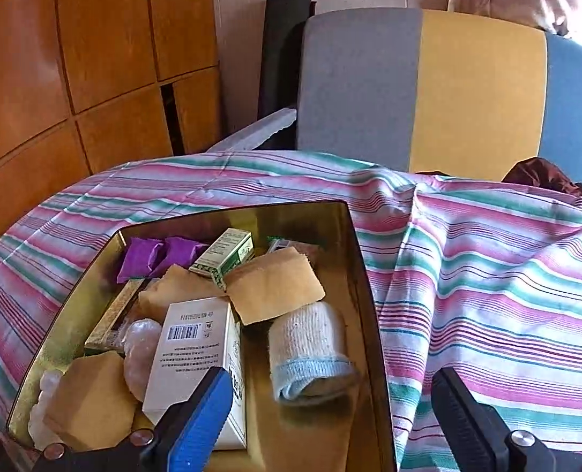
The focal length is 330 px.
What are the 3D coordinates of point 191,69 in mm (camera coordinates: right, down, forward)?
(-420, -691, 1194)

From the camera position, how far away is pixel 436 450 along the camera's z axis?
0.527 feet

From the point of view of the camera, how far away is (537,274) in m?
0.280

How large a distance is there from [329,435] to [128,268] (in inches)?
10.78

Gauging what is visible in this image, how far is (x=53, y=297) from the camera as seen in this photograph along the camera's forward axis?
14.04 inches

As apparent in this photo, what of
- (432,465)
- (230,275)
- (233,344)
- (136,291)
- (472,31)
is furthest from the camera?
(472,31)

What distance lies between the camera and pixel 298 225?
35.5cm

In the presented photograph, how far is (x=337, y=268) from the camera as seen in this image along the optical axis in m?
0.328

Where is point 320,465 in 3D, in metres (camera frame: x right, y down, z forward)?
(0.015, 0.144, 0.171)

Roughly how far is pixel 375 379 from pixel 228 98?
1478 millimetres

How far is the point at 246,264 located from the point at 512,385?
0.226 meters

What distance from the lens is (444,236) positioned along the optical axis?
369 mm

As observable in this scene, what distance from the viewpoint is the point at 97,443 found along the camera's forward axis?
0.153 meters

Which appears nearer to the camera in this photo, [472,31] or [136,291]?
[136,291]

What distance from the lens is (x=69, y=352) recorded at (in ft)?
0.814

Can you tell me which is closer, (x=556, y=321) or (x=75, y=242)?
(x=556, y=321)

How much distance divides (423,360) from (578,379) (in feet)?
0.490

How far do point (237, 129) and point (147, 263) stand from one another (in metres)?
1.270

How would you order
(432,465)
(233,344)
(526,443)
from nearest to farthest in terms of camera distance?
(526,443), (432,465), (233,344)

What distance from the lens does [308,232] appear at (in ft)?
1.171

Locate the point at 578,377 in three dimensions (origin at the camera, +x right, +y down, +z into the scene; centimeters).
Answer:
(24.2, 11.2, 17.9)

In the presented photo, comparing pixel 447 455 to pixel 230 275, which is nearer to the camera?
pixel 447 455

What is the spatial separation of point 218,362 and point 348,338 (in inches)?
4.56
